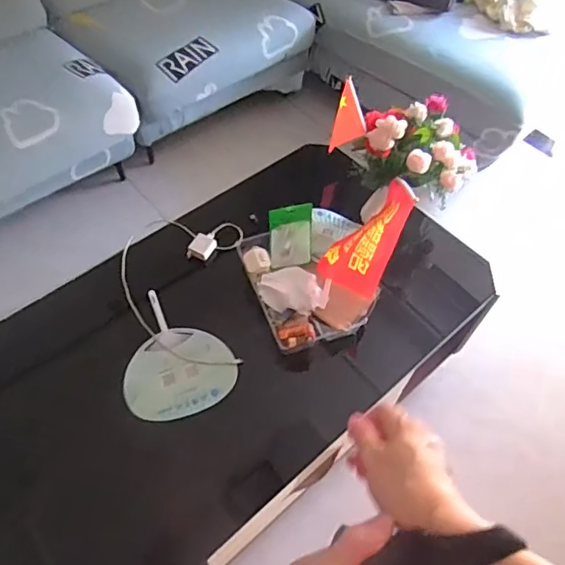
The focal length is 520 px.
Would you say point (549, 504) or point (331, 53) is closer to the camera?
point (549, 504)

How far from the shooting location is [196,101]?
1.795 meters

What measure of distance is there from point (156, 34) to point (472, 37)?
1.215 meters

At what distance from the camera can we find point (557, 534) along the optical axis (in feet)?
4.923

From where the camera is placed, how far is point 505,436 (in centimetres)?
174.2

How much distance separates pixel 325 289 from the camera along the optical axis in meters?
1.170

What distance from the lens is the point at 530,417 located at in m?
1.811

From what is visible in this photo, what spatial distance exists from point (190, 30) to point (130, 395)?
5.271 ft

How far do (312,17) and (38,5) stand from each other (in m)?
0.978

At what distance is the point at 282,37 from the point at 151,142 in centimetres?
60.4

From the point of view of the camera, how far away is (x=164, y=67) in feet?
5.427

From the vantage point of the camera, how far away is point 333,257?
3.794 feet

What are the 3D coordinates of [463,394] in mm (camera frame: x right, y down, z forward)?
(688, 427, 1985)

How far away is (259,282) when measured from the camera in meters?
1.179

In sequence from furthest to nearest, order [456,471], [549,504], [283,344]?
1. [456,471]
2. [549,504]
3. [283,344]

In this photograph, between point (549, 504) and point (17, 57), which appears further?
point (17, 57)

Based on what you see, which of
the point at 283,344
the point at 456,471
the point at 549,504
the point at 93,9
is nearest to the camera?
the point at 283,344

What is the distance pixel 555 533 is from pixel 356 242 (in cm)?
110.6

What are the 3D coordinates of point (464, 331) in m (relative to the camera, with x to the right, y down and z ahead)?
(0.513, 0.138, 1.468)

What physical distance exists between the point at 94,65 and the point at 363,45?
0.967 meters

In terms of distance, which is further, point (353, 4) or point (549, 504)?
point (353, 4)

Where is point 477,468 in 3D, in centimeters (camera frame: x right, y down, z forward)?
(64.6, 61.5, 172.5)

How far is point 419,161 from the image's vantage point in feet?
3.675
